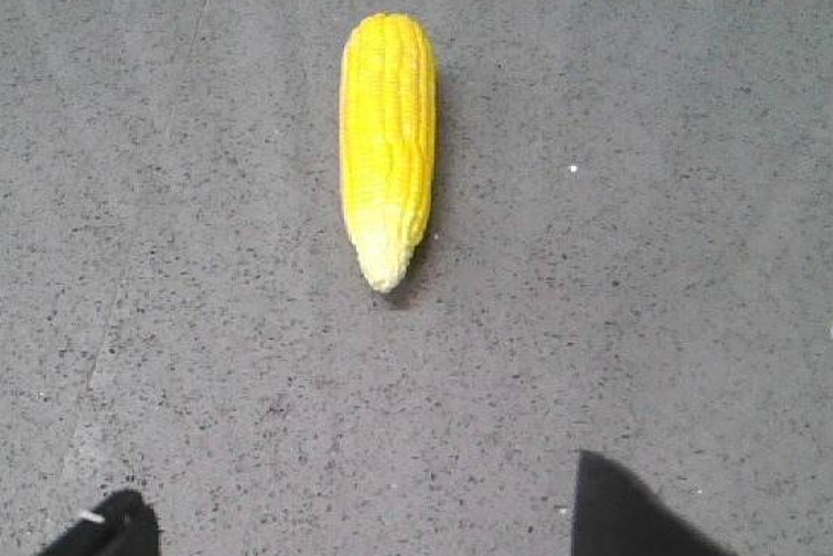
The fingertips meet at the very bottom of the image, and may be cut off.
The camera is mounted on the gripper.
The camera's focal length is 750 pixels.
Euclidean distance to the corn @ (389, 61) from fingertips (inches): 12.6
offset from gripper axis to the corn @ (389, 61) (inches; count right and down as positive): [0.5, -2.6]
